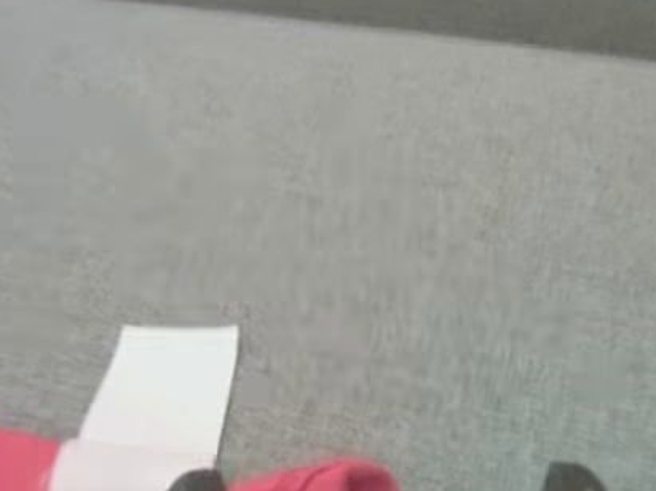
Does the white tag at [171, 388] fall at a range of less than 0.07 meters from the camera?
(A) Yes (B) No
(B) No
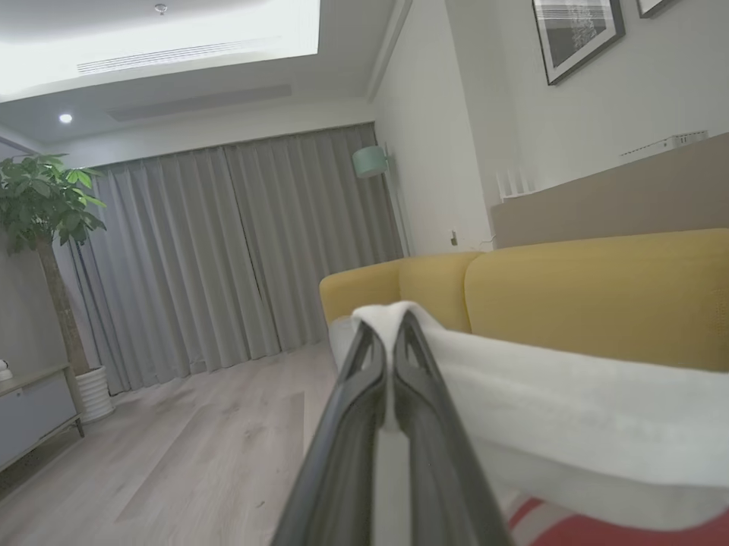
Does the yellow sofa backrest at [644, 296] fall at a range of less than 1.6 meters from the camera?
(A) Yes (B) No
(A) Yes
